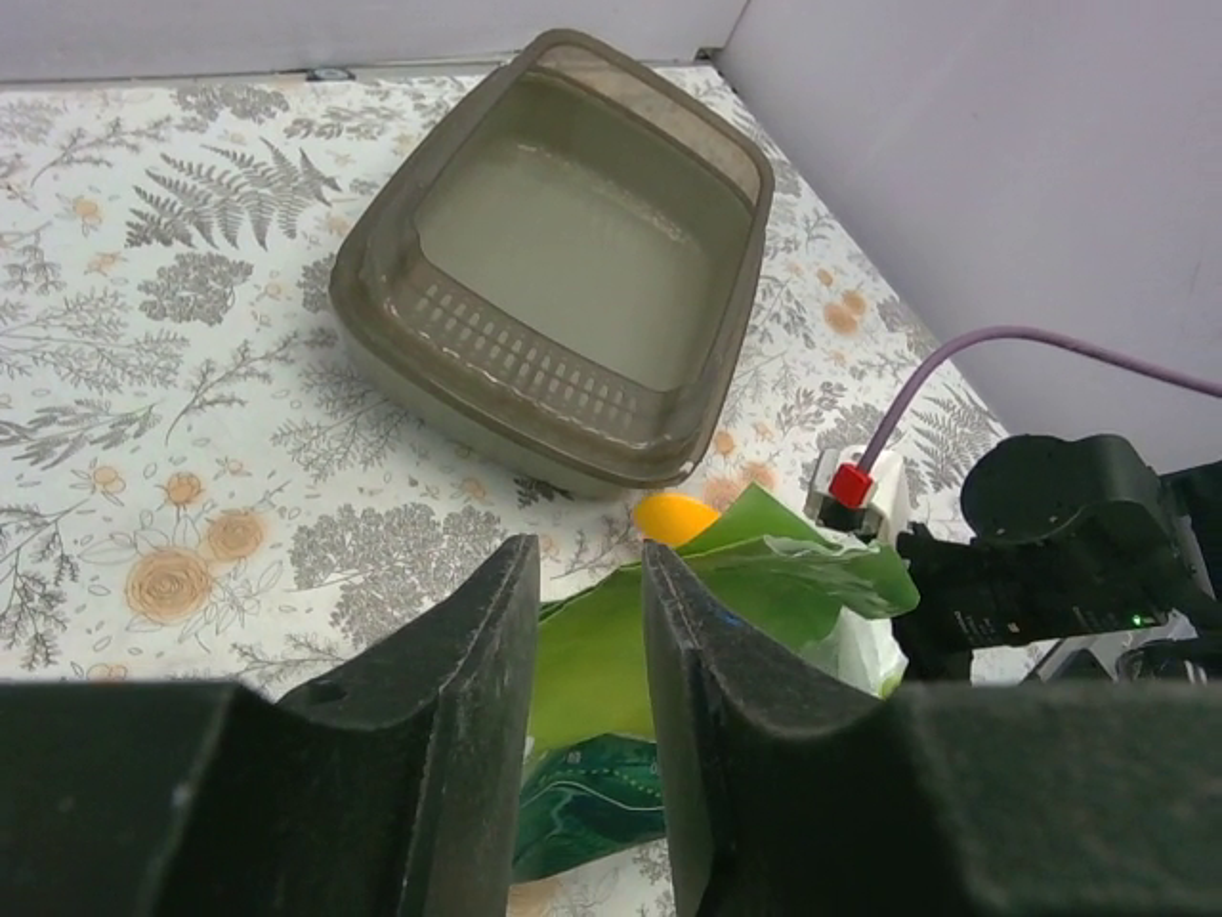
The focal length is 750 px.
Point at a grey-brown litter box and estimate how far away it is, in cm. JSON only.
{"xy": [545, 281], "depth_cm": 59.3}
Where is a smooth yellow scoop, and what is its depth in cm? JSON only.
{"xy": [673, 520], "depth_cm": 47.2}
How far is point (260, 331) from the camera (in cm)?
47.9
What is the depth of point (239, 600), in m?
0.396
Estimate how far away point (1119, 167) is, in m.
0.652
